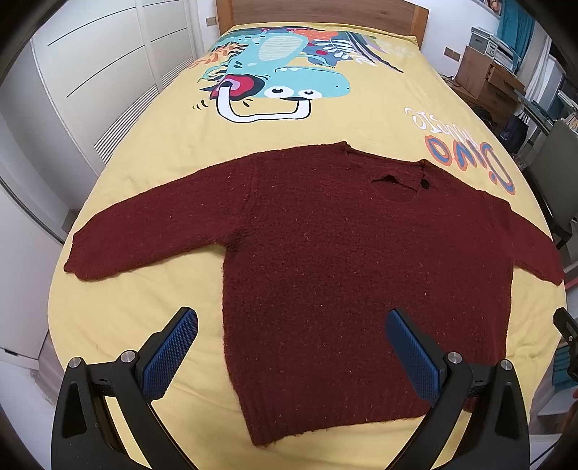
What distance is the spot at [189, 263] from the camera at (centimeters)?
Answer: 29.7 cm.
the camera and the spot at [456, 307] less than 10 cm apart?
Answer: No.
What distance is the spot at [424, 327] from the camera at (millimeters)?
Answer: 243 mm.
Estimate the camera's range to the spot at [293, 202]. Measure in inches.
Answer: 13.1 in.
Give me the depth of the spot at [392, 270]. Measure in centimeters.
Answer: 28.1 cm.
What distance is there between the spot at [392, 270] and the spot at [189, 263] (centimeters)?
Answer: 28.4 cm.
